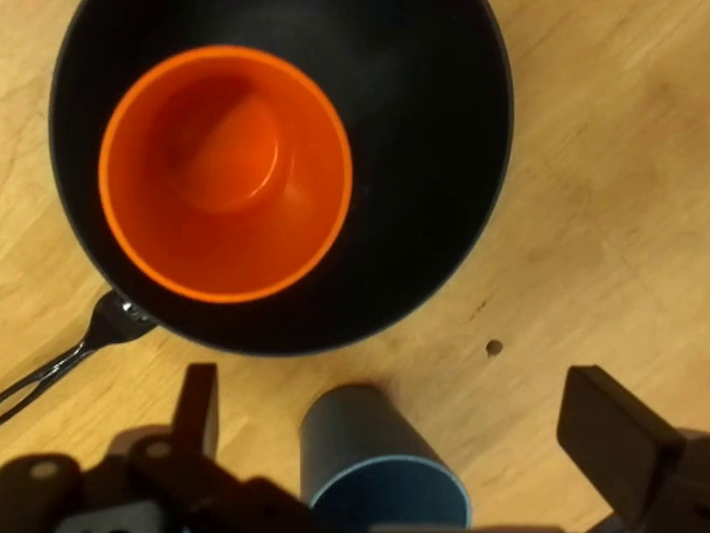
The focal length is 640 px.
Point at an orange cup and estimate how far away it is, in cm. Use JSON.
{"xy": [224, 153], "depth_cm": 27.7}
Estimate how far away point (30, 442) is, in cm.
34.6
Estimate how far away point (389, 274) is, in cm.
28.3
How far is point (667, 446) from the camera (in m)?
0.12
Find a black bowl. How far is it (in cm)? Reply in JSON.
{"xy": [402, 57], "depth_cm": 26.8}
